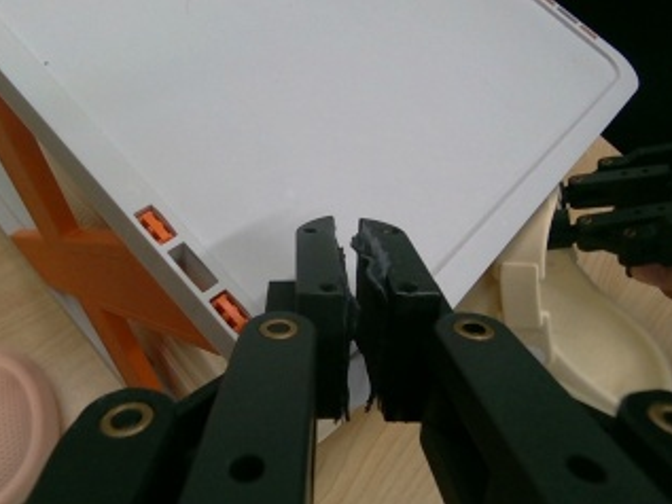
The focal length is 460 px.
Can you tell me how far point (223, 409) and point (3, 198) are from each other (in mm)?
269

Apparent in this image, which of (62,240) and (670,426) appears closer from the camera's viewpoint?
(670,426)

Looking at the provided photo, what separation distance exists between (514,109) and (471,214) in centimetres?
6.2

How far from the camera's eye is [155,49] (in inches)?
5.08

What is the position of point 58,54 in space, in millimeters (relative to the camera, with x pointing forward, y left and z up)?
(116, 74, 53)

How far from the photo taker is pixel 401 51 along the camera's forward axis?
0.567 ft

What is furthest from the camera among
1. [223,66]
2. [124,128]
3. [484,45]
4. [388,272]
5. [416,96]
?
[484,45]

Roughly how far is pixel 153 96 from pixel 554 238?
0.232 m

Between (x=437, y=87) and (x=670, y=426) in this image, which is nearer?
(x=670, y=426)

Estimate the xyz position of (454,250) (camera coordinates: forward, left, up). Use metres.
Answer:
(0.135, -0.034, 0.000)

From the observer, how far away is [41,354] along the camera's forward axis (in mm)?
229

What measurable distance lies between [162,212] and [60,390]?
0.583 ft

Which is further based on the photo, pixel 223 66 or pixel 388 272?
pixel 223 66

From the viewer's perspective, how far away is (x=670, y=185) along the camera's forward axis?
26.6cm

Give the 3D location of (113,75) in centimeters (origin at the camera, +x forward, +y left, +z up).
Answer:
(11.9, 6.0, 4.8)

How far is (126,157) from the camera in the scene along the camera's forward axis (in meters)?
0.109

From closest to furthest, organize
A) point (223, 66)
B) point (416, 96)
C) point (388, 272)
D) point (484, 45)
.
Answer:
point (388, 272) < point (223, 66) < point (416, 96) < point (484, 45)

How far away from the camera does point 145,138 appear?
0.114 metres

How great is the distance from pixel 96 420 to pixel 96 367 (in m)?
0.209

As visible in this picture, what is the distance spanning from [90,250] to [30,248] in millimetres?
94

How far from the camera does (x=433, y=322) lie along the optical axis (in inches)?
3.06

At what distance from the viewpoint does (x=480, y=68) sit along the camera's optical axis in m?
0.187

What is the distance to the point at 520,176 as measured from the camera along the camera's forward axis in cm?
16.3
